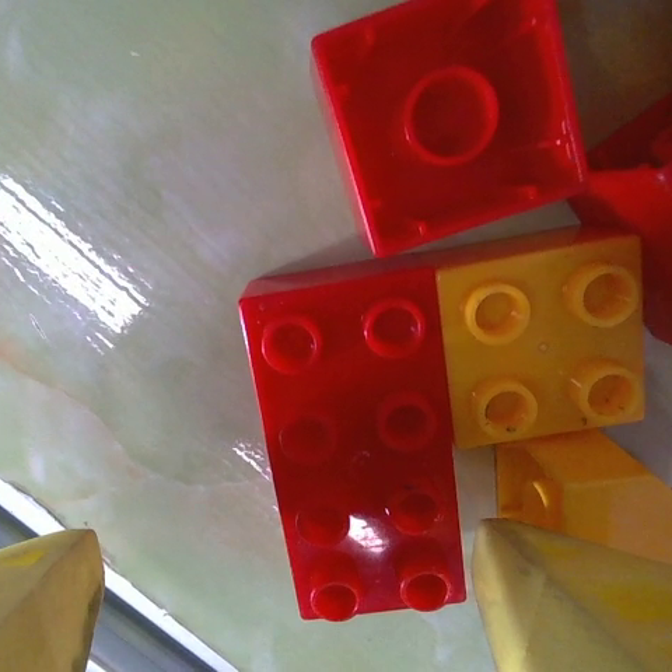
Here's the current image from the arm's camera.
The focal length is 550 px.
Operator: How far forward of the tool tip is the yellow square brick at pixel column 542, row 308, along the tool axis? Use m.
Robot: 0.010
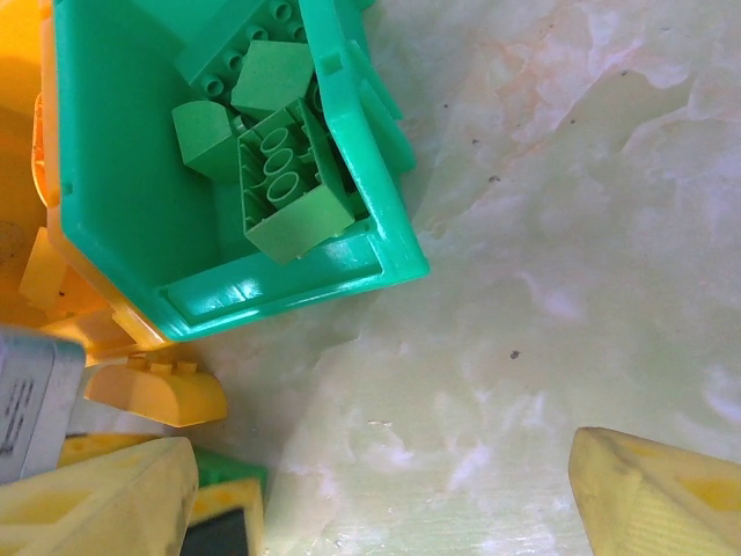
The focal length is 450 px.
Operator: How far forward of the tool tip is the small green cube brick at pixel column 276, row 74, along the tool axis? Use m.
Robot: 0.146
